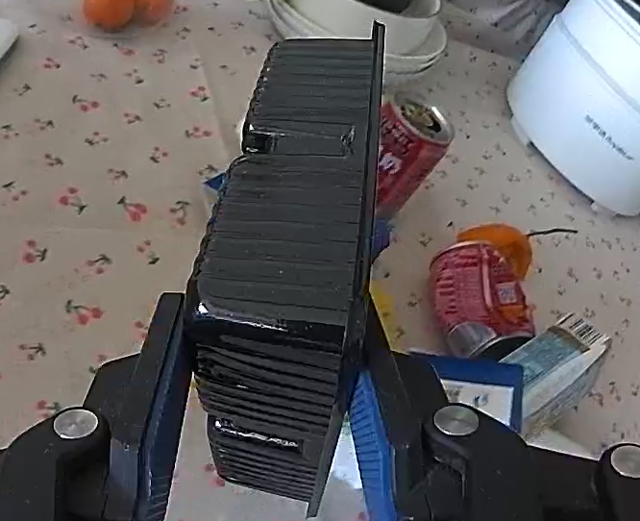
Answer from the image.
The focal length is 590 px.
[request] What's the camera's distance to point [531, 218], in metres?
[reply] 0.497 m.
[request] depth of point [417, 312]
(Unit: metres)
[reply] 0.369 m.
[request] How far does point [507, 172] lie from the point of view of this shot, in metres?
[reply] 0.528 m.
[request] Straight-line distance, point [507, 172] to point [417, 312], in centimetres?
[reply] 22.5 cm.
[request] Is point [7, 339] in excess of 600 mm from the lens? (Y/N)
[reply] N.
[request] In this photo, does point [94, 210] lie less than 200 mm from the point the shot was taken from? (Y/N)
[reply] N.
